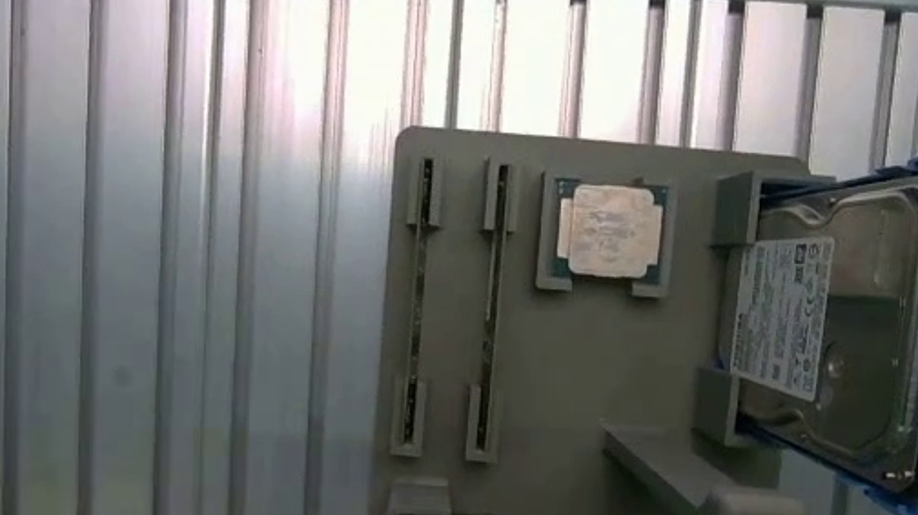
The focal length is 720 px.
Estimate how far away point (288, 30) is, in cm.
35.9
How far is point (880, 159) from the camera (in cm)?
36.6
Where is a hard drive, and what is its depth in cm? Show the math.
Pixel: (851, 339)
Endpoints: (837, 466), (878, 180)
Size in the image = √((878 − 837)² + (466 − 180)²) = 289 px
Actual size ≈ 10.1 cm
Distance from the camera = focal length × actual size / size in the image = 720 × 10.1 / 289 = 25.2 cm
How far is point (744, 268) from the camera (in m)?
0.332
